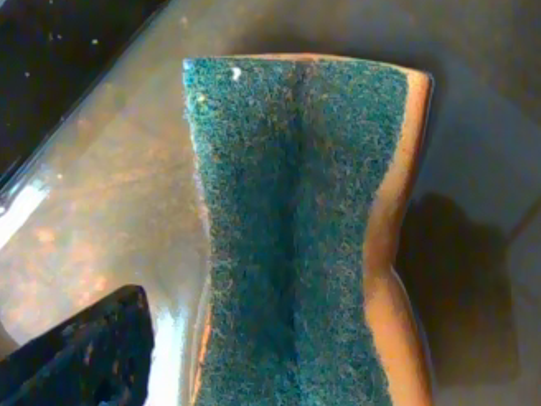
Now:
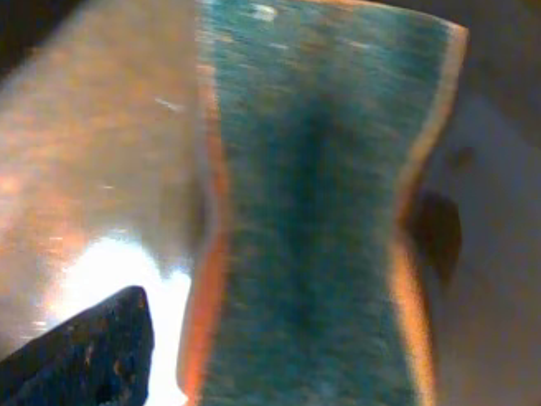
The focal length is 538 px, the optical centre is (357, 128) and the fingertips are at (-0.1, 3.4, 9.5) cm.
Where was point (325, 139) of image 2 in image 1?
[301, 181]
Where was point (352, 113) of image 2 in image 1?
[320, 156]
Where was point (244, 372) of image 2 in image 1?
[230, 399]
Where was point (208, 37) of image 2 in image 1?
[187, 97]
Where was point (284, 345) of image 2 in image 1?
[268, 374]
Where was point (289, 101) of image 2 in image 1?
[263, 149]
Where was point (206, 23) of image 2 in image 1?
[186, 86]
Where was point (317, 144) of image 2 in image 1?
[294, 186]
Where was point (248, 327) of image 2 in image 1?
[231, 357]
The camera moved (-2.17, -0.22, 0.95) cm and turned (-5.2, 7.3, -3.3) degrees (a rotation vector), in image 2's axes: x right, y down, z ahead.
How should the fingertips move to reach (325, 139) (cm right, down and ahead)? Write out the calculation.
In image 1: (301, 181)
Lens distortion: small
Corrected for the turn = (301, 181) rotated by (5.2, -7.3, 3.3) degrees = (229, 127)
Parallax in x = 229 - 325 = -96 px
Pixels from centre = 229 - 357 = -128 px
Depth = (focal length * move right - pixels from centre * move ahead) / parallax = (538 * (-2.17) - (-128) * 0.95) / (-96) = (-1167.46 - (-121.6)) / (-96) = -1045.86 / (-96) = 10.9 cm
Right of the camera = (x - centre x) * depth / focal length = (325 - 357) * 10.9 / 538 = -0.6 cm
Down from the camera = (y - centre y) * depth / focal length = (139 - 128) * 10.9 / 538 = 0.2 cm
Offset = (right, down, depth) - fingertips = (-0.6, 0.2, 10.9) - (-0.1, 3.4, 9.5) = (-0.5, -3.2, 1.4) cm
Between the fingers? no
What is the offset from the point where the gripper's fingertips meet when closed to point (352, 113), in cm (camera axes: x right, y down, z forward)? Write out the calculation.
In image 1: (320, 156)
Lens distortion: small
Corrected for the turn = (320, 156) rotated by (5.2, -7.3, 3.3) degrees = (250, 103)
Parallax in x = 250 - 352 = -102 px
Pixels from centre = 250 - 357 = -107 px
Depth = (focal length * move right - pixels from centre * move ahead) / parallax = (538 * (-2.17) - (-107) * 0.95) / (-102) = (-1167.46 - (-101.65)) / (-102) = -1065.81 / (-102) = 10.4 cm
Right of the camera = (x - centre x) * depth / focal length = (352 - 357) * 10.4 / 538 = -0.1 cm
Down from the camera = (y - centre y) * depth / focal length = (113 - 128) * 10.4 / 538 = -0.3 cm
Offset = (right, down, depth) - fingertips = (-0.1, -0.3, 10.4) - (-0.1, 3.4, 9.5) = (0.0, -3.7, 0.9) cm
Between the fingers? no
